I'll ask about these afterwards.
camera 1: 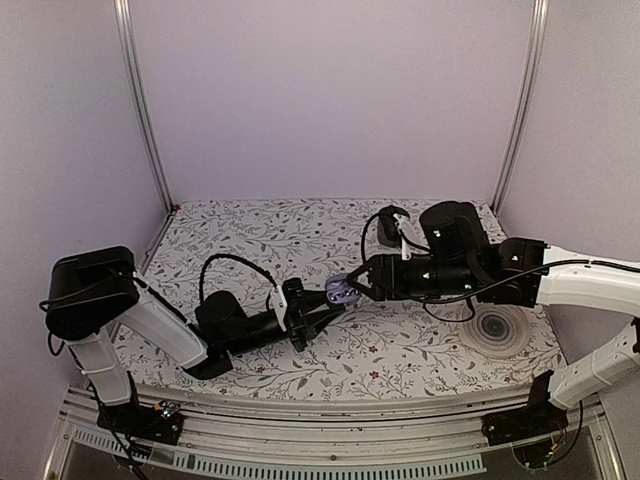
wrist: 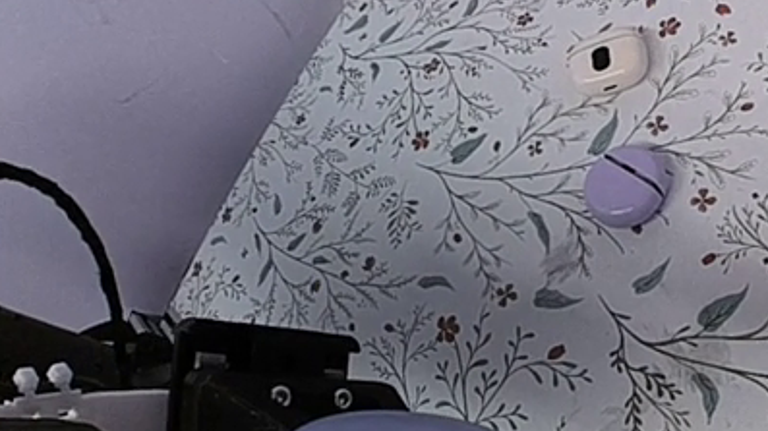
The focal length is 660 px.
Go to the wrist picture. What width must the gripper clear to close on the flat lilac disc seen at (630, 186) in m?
0.054
